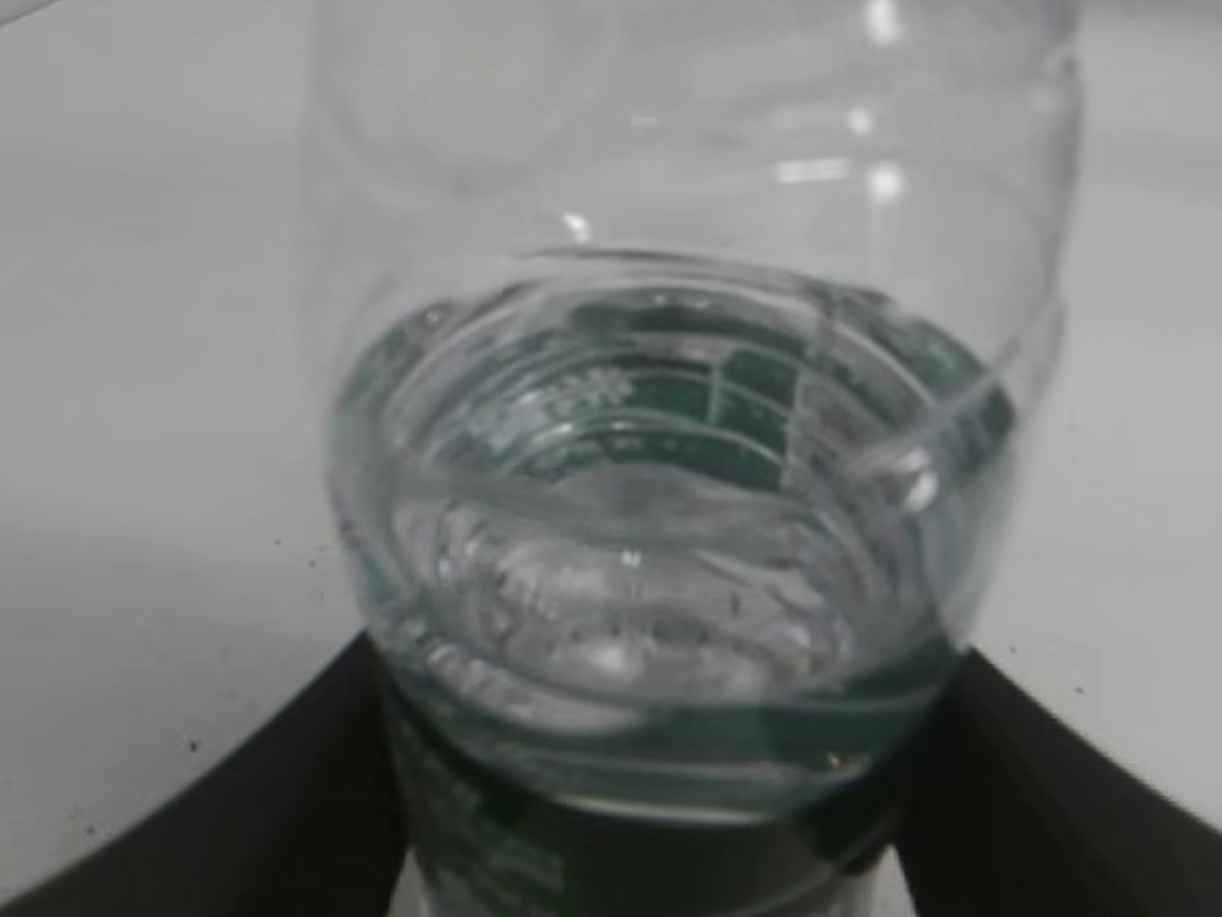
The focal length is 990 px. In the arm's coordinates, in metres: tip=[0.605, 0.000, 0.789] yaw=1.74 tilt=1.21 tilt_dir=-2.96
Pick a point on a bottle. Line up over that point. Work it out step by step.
Bottle: at (672, 452)
Spot straight below the gripper: (651, 837)
Error right in the image ≈ 0.005 m
Error up in the image ≈ 0.080 m
Image right, in the arm's axes = (cos(yaw), sin(yaw)) = (cos(1.74), sin(1.74)) = (-0.168, 0.986)
Image up, in the arm's axes = (-sin(yaw), cos(yaw)) = (-0.986, -0.168)
Move = error right × image right + error up × image up = 0.005 × (-0.168, 0.986) + 0.080 × (-0.986, -0.168) = (-0.080, -0.009) m
Target = tip + move = (0.605, 0.000) + (-0.080, -0.009) = (0.525, -0.009) m
Distance to move = √((-0.080)² + (-0.009)²) = 0.081 m
Lined up before moving (within 0.02 m)? 0.081 ≥ 0.02, so no
